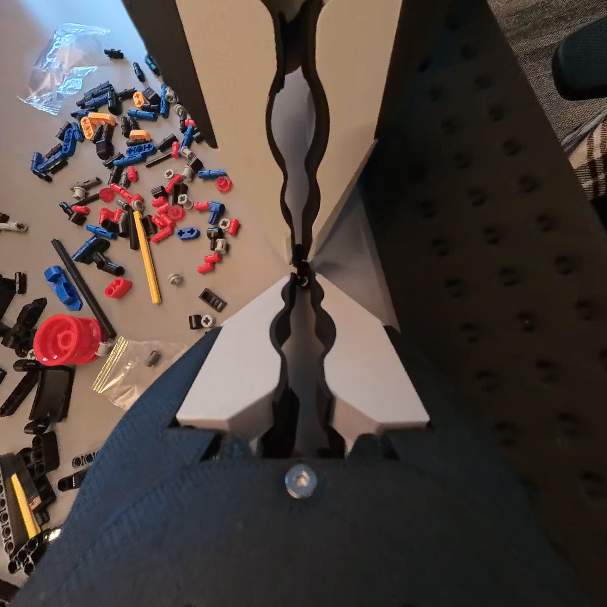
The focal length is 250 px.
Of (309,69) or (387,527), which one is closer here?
(387,527)

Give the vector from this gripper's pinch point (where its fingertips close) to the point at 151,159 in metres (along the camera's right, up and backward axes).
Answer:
(-0.115, 0.094, -0.041)

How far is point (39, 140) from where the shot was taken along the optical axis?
0.715 feet

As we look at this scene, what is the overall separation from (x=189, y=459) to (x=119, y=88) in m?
0.297

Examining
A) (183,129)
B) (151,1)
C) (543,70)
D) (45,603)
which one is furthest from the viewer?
(543,70)

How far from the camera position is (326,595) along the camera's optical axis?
3.7cm

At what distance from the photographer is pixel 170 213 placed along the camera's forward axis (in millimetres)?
179

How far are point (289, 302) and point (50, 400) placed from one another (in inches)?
6.93

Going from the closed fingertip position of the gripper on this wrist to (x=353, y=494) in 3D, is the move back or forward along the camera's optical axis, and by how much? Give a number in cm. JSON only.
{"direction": "back", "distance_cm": 10.5}

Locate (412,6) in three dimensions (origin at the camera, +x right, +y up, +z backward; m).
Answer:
(0.031, 0.085, -0.073)

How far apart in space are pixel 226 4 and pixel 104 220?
16.6cm

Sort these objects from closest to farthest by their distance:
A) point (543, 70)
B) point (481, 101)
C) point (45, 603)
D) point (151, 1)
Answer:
point (45, 603) < point (151, 1) < point (481, 101) < point (543, 70)

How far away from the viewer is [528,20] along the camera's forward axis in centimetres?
94.4

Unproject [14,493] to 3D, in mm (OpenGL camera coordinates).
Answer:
(-176, -115, -155)

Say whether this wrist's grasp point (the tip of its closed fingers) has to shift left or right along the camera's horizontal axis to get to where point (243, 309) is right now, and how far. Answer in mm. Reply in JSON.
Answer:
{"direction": "left", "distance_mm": 24}

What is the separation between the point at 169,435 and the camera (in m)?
0.060

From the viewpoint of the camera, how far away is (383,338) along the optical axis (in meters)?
0.089

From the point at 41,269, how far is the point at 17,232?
0.147 feet

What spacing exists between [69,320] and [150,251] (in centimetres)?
6.3

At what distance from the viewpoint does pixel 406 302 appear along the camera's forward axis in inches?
5.19

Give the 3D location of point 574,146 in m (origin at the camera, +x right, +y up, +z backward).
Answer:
(0.177, 0.102, -0.166)

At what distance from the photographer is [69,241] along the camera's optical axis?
19.2 cm

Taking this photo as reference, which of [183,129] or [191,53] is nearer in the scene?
[191,53]

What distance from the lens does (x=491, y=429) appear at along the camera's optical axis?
4.26 inches

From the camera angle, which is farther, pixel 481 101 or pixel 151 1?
pixel 481 101

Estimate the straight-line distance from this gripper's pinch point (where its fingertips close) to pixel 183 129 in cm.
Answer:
15.1

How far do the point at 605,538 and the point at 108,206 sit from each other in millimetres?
321
